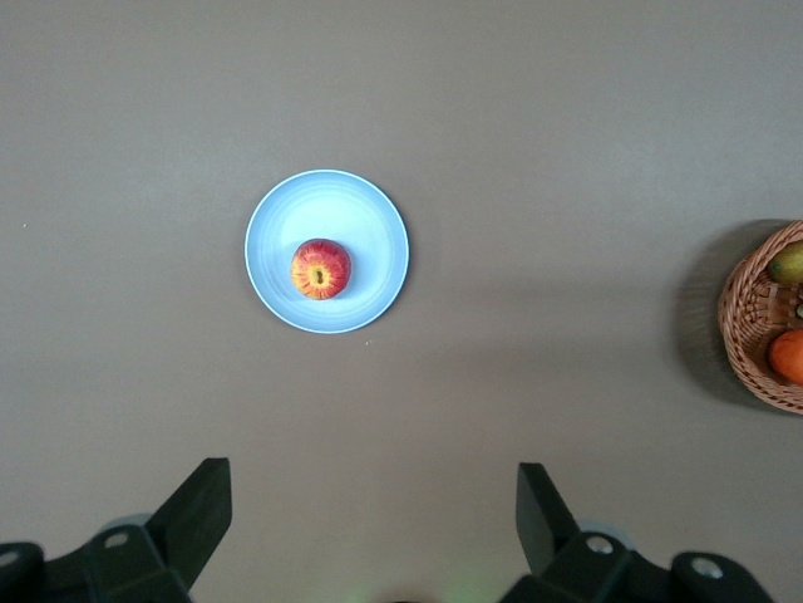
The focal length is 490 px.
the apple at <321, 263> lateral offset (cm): 8.5 left
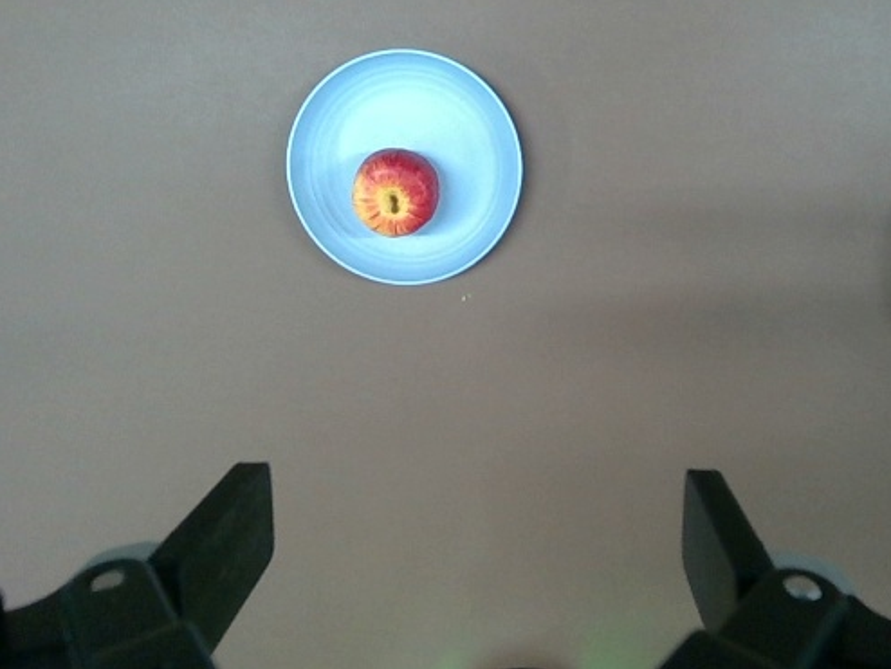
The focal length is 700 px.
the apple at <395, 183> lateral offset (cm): 9.1 left
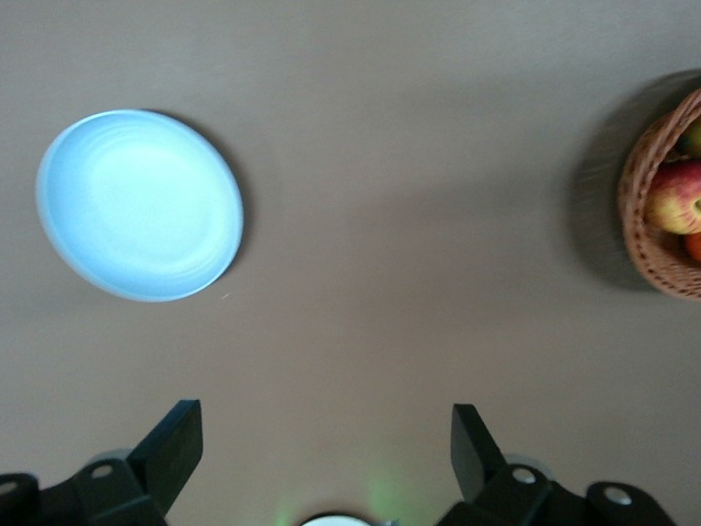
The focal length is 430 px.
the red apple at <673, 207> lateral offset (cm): 31.6 right
